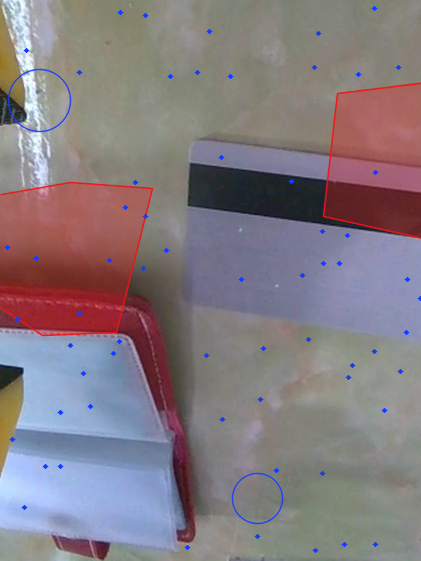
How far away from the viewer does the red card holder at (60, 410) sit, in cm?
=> The estimated depth of the red card holder at (60, 410) from the camera is 18.3 centimeters.
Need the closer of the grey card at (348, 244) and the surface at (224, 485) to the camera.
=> In this photo, of the grey card at (348, 244) and the surface at (224, 485), the one closer to the camera is the grey card at (348, 244).
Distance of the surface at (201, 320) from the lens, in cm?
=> The depth at the surface at (201, 320) is 16.3 centimeters.
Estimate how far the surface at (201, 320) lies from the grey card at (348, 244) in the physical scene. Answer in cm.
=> Between the grey card at (348, 244) and the surface at (201, 320), the distance is 5.2 centimeters.
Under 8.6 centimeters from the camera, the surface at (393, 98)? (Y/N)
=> N
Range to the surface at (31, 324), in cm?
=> Measured from the camera, the surface at (31, 324) is 15.2 centimeters away.
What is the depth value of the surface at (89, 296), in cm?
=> Along the camera's viewing axis, the surface at (89, 296) is 14.2 centimeters out.
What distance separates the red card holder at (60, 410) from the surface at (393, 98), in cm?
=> Measured point to point, the red card holder at (60, 410) and the surface at (393, 98) are 14.3 centimeters apart.
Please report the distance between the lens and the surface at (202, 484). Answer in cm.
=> The z-distance from the camera to the surface at (202, 484) is 22.9 centimeters.
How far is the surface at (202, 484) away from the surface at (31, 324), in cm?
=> The estimated distance from the surface at (31, 324) to the surface at (202, 484) is 11.7 centimeters.
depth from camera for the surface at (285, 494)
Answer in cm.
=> The camera is separated from the surface at (285, 494) by 22.3 centimeters.
